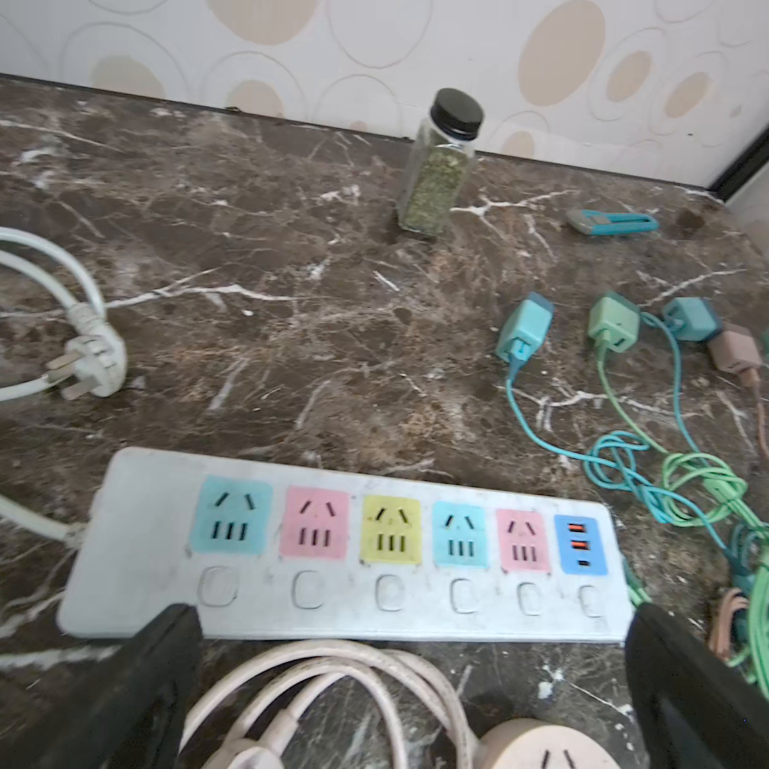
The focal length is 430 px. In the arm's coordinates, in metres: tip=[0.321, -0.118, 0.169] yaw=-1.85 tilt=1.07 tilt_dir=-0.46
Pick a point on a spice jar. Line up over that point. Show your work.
Spice jar: at (439, 161)
Going straight down, the gripper lands at: (313, 663)
Offset right in the image ≈ 0.058 m
Offset up in the image ≈ 0.327 m
Image right, in the arm's axes = (cos(yaw), sin(yaw)) = (cos(-1.85), sin(-1.85)) = (-0.276, -0.961)
Image up, in the arm's axes = (-sin(yaw), cos(yaw)) = (0.961, -0.276)
Move = offset right × image right + offset up × image up = 0.058 × (-0.276, -0.961) + 0.327 × (0.961, -0.276) = (0.298, -0.146) m
New position = tip + move = (0.321, -0.118) + (0.298, -0.146) = (0.619, -0.264) m
Length of the move = √(0.298² + (-0.146)²) = 0.332 m
Lined up before moving (within 0.02 m)? 0.332 ≥ 0.02, so no
